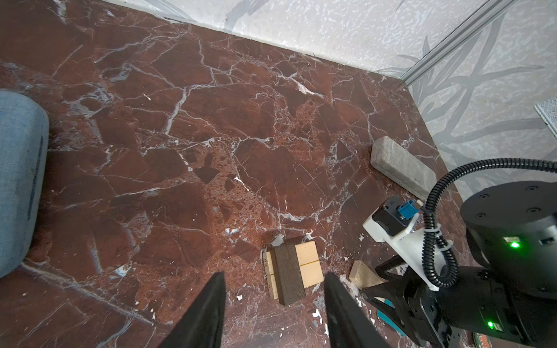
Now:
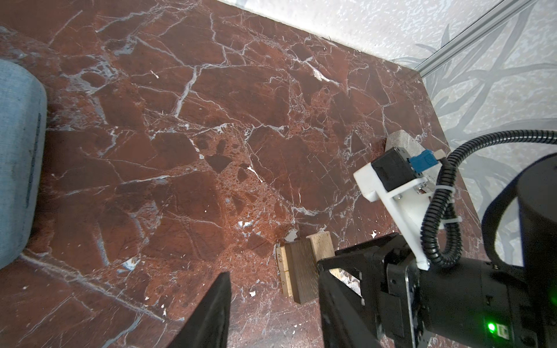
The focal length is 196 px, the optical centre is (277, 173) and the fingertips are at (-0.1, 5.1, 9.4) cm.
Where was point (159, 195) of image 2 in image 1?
[150, 206]
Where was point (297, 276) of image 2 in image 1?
[281, 279]
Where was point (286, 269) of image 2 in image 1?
[272, 273]
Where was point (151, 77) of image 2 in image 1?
[144, 99]
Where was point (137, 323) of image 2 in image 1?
[127, 326]
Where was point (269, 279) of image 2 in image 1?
[256, 283]
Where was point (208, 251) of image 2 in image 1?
[196, 257]
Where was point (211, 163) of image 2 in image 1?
[199, 174]
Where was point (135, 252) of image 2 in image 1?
[126, 259]
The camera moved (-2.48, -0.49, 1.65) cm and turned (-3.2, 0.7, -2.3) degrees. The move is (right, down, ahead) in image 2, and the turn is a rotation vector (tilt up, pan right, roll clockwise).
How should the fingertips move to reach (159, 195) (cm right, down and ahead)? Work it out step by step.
In image 1: (150, 206)
Lens distortion: small
Without the rotation = (150, 206) rotated by (3.2, -0.7, 2.3) degrees = (146, 190)
Parallax in x = 146 - 159 = -13 px
Pixels from centre = 146 - 277 = -131 px
Depth = (focal length × move right - pixels from centre × move ahead) / parallax = (196 × (-2.48) - (-131) × 1.65) / (-13) = (-486.08 - (-216.15)) / (-13) = -269.93 / (-13) = 20.8 cm
Right of the camera = (x - centre x) × depth / focal length = (159 - 277) × 20.8 / 196 = -12.5 cm
Down from the camera = (y - centre y) × depth / focal length = (195 - 173) × 20.8 / 196 = 2.3 cm
From the fingertips = (right, down, depth) - fingertips = (-12.5, 2.3, 20.8) - (-0.1, 5.1, 9.4) = (-12.4, -2.8, 11.4) cm
If I closed now, would that point be between the fingertips? no
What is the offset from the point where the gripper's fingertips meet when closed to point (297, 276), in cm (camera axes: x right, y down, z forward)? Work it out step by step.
In image 1: (281, 279)
Lens distortion: small
Without the rotation = (281, 279) rotated by (3.2, -0.7, 2.3) degrees = (275, 265)
Parallax in x = 275 - 297 = -22 px
Pixels from centre = 275 - 277 = -2 px
Depth = (focal length × move right - pixels from centre × move ahead) / parallax = (196 × (-2.48) - (-2) × 1.65) / (-22) = (-486.08 - (-3.3)) / (-22) = -482.78 / (-22) = 21.9 cm
Right of the camera ≈ 2.2 cm
Down from the camera ≈ 10.9 cm
From the fingertips = (right, down, depth) - fingertips = (2.2, 10.9, 21.9) - (-0.1, 5.1, 9.4) = (2.3, 5.8, 12.5) cm
If I closed now, would that point be between the fingertips? no
